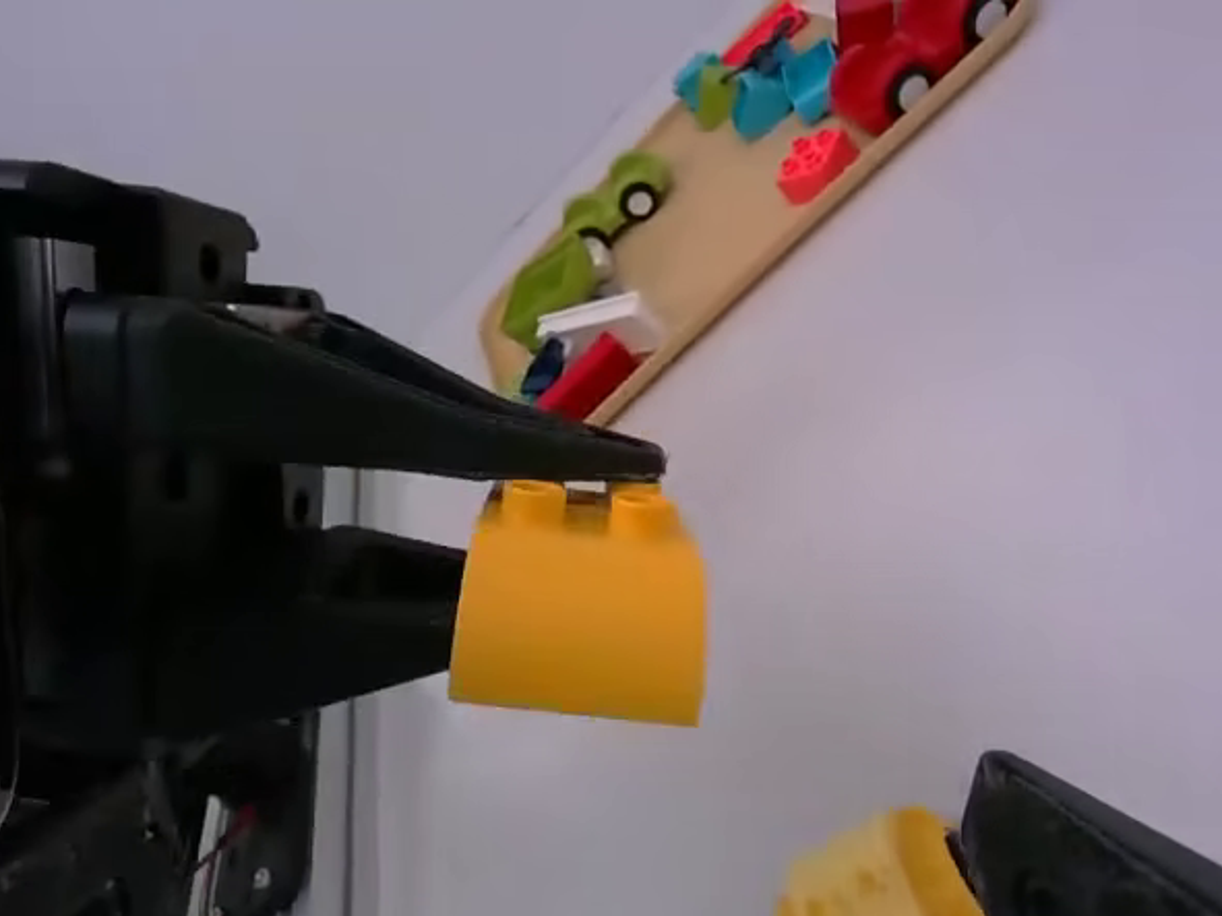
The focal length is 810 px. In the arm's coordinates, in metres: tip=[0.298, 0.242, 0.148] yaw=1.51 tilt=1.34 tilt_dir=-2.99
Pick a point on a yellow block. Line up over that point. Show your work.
Yellow block: at (584, 584)
Spot straight below the gripper: below the picture
Gap right in the picture ≈ 0.006 m
Gap up in the picture ≈ 0.028 m
Picture right, in the arm's axes = (cos(yaw), sin(yaw)) = (cos(1.51), sin(1.51)) = (0.061, 0.998)
Picture up, in the arm's axes = (-sin(yaw), cos(yaw)) = (-0.998, 0.061)
Move = gap right × picture right + gap up × picture up = 0.006 × (0.061, 0.998) + 0.028 × (-0.998, 0.061) = (-0.028, 0.008) m
New position = tip + move = (0.298, 0.242) + (-0.028, 0.008) = (0.270, 0.250) m
Length of the move = √((-0.028)² + 0.008²) = 0.029 m
Already lined up (within 0.02 m)? 0.029 ≥ 0.02, so no
